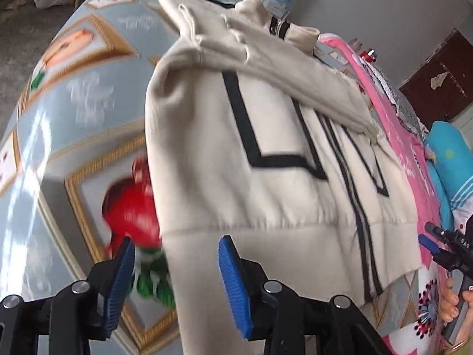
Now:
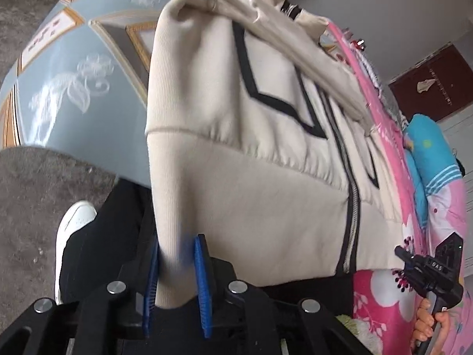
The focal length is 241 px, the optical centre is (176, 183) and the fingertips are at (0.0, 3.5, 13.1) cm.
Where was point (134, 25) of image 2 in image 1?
[75, 172]
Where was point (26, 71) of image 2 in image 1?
out of view
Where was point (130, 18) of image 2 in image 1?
[73, 156]
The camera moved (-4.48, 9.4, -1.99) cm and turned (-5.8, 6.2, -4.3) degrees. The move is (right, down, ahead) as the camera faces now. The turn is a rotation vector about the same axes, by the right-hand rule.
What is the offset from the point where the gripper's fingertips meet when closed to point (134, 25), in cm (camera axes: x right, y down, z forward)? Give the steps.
Same point in image 1: (75, 172)
Lens distortion: too large to triangulate
Estimated depth ≈ 15.3 cm
Right of the camera ≈ -3.3 cm
Down from the camera ≈ -12.1 cm
Offset = (right, down, depth) - fingertips = (-3.3, -12.1, 15.3) - (0.0, 3.5, 13.1) = (-3.3, -15.6, 2.2) cm
Between the fingers? no
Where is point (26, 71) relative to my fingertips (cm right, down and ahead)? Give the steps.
Same point in image 1: out of view, so can't triangulate
Estimated depth ≈ 14.1 cm
Right of the camera ≈ -11.4 cm
Down from the camera ≈ -8.5 cm
Offset = (right, down, depth) - fingertips = (-11.4, -8.5, 14.1) - (0.0, 3.5, 13.1) = (-11.4, -12.0, 1.0) cm
Between the fingers? no
